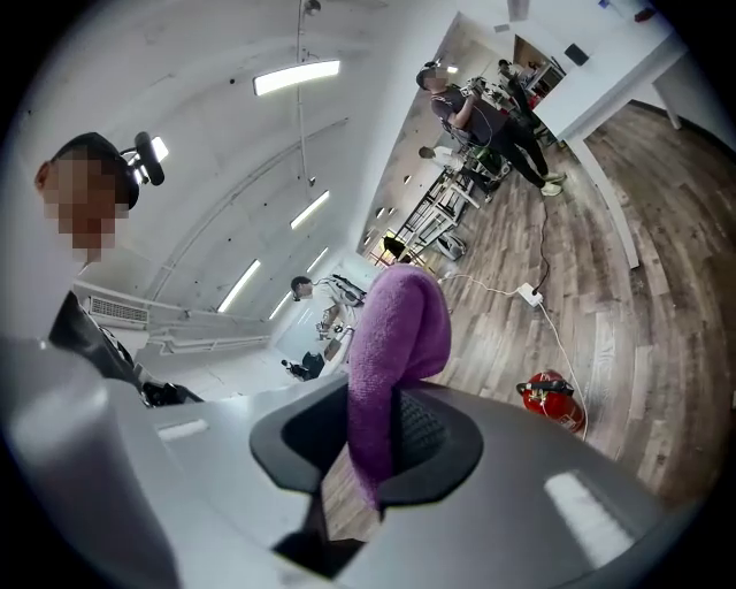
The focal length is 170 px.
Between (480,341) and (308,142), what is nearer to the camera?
(480,341)

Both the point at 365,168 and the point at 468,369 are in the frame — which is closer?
the point at 468,369

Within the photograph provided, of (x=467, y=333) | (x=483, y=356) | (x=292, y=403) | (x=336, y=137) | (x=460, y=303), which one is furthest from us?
(x=336, y=137)

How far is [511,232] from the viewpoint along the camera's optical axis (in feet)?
5.011

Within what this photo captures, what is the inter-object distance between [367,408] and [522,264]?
5.468 feet

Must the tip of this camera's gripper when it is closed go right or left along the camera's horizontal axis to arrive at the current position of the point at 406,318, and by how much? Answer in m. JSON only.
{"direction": "right", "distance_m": 0.026}

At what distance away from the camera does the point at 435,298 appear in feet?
0.348

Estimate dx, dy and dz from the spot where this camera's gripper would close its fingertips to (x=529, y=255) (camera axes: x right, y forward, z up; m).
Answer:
(1.288, 1.022, 0.337)

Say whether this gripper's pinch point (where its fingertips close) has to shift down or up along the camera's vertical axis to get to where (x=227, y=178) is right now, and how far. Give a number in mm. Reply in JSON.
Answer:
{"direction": "up", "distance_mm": 1669}

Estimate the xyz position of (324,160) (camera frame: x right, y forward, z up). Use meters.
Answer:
(-1.109, 3.440, 3.030)

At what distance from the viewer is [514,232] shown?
1.469 m

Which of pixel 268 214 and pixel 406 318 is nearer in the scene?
pixel 406 318

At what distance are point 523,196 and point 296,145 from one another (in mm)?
3677

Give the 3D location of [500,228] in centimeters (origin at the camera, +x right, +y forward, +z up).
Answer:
(156.4, 178.6, 76.1)

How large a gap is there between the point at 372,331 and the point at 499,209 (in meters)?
2.921

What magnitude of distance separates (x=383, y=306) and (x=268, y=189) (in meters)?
4.024

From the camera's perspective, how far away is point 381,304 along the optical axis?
0.327 ft

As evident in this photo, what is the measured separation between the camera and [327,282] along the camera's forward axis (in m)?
1.718

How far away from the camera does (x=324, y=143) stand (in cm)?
300.2

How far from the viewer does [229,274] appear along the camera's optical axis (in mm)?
3285

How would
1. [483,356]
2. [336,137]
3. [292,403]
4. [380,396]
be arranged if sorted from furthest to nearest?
[336,137] > [483,356] > [380,396] > [292,403]

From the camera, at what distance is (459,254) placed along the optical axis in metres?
2.396

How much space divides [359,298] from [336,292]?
0.237 meters

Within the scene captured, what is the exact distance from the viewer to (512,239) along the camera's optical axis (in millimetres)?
1456

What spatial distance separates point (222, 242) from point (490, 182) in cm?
523.3

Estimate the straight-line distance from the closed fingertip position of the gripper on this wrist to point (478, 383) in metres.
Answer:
1.187

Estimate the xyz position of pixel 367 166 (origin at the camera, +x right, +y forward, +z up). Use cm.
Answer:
(-12.8, 381.1, 309.8)
